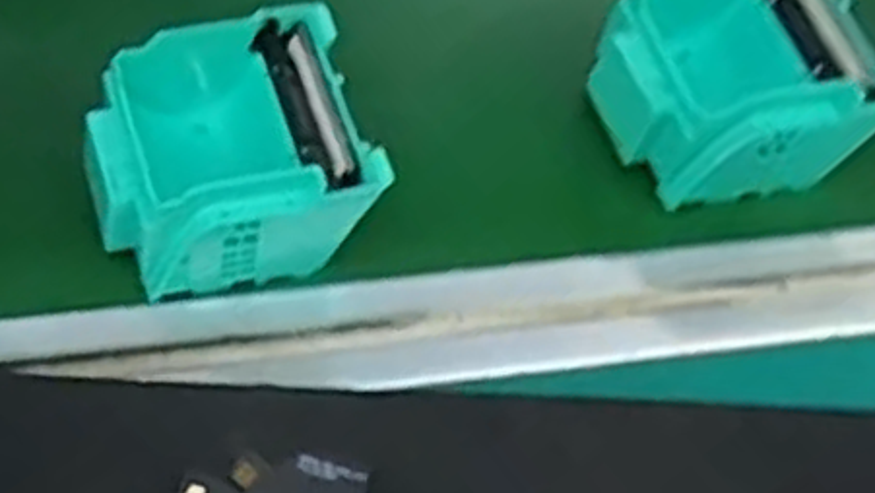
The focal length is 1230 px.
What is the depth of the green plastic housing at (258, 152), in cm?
37.4
